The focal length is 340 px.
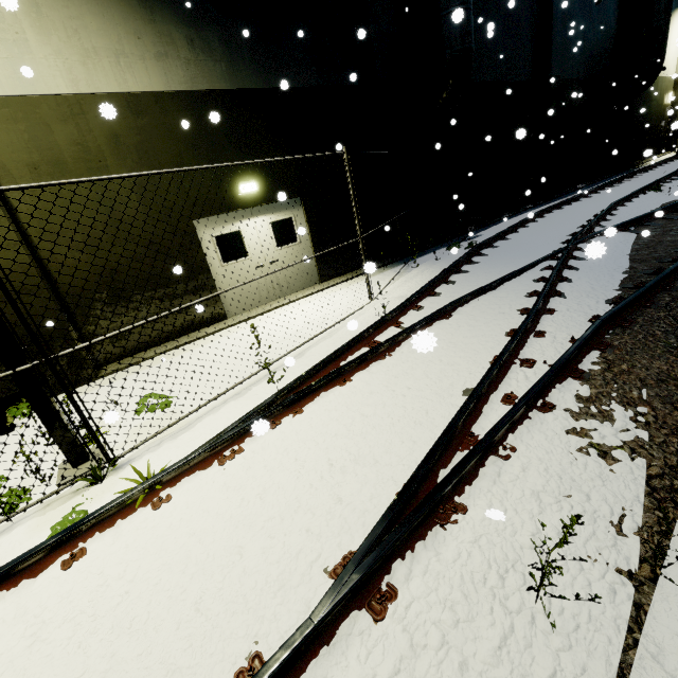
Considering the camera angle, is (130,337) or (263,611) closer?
(263,611)

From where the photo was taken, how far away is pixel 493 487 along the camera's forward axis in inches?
101

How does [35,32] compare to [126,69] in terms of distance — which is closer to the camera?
[35,32]

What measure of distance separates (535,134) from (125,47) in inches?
639

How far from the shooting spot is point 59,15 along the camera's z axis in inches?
234

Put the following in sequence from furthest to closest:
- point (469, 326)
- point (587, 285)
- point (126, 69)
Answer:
point (126, 69)
point (587, 285)
point (469, 326)

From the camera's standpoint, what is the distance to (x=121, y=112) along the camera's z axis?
670 cm

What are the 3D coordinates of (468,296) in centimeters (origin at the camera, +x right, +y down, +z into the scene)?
(227, -75, 594)

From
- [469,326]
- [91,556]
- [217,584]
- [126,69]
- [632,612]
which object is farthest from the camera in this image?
[126,69]

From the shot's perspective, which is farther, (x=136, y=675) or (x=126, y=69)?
(x=126, y=69)

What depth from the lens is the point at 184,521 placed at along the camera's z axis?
2.90m

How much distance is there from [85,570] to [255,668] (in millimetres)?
1729

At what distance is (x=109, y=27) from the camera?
6344mm

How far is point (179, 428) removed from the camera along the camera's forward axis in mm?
4477

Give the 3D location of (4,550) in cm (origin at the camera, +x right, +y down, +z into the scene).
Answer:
(-298, 188, 302)

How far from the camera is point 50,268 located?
654 cm

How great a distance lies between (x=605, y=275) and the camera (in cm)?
592

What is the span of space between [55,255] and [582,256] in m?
10.4

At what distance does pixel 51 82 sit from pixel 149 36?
2.09 meters

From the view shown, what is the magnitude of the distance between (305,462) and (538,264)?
6382mm

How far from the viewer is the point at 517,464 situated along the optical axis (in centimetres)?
270

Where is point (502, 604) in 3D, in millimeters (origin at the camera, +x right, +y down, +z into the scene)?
(930, 1508, 1926)

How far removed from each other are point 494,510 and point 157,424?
4420mm
